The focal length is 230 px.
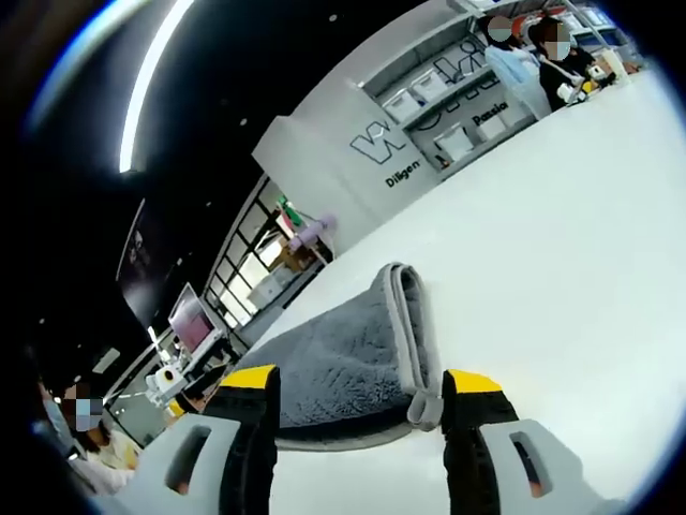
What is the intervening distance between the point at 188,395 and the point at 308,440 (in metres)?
0.40

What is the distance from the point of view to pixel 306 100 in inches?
90.28

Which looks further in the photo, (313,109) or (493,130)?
(313,109)

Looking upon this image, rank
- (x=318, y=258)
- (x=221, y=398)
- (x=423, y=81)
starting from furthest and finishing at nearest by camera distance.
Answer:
(x=318, y=258) > (x=423, y=81) > (x=221, y=398)

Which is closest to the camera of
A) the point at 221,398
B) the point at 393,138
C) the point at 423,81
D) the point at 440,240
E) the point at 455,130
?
the point at 221,398

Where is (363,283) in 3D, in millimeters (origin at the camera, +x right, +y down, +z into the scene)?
(13, 30, 450)

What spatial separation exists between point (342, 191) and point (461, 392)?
277.9 cm

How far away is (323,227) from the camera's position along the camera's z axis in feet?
8.53

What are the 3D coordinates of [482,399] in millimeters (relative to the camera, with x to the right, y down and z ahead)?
(48, 50, 67)

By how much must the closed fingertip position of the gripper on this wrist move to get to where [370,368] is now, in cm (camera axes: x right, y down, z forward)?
(-0.1, 2.2, 3.6)

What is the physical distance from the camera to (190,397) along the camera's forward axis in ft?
1.10

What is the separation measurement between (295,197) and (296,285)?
1.21 metres

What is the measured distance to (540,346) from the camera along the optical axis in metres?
0.09

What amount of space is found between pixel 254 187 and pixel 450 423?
446.5 cm

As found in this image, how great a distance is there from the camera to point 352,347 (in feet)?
0.67

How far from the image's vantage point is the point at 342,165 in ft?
8.49

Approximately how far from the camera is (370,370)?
161 mm

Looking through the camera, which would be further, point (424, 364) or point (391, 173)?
point (391, 173)

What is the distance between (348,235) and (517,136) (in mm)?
2419

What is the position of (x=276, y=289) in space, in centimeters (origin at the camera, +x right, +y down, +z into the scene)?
(-89.1, 22.3, 237.5)

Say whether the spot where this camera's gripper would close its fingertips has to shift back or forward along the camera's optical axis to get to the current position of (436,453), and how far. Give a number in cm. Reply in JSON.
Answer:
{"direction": "back", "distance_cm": 4.6}

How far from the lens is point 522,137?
1.695ft

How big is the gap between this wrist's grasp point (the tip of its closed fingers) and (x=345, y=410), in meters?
0.05

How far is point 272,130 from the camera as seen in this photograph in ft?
8.15

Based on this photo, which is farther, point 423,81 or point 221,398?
point 423,81

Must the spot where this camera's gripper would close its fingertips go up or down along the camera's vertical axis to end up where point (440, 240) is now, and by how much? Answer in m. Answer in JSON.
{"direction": "up", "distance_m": 0.100}

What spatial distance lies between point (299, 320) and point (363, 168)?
239.4 cm
